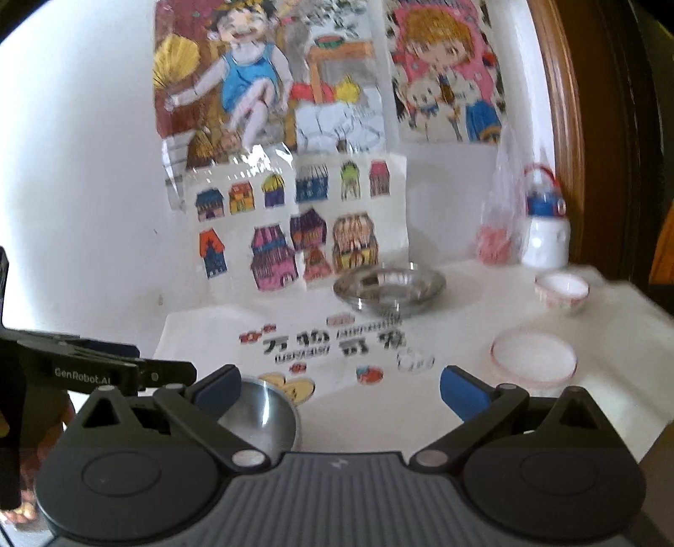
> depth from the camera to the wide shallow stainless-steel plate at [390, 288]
0.478m
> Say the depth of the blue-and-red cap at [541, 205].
0.455m
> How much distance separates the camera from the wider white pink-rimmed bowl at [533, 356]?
0.265m
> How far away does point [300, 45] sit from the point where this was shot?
0.384m
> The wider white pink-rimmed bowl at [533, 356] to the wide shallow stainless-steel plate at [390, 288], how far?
0.253m
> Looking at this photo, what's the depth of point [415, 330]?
0.380m
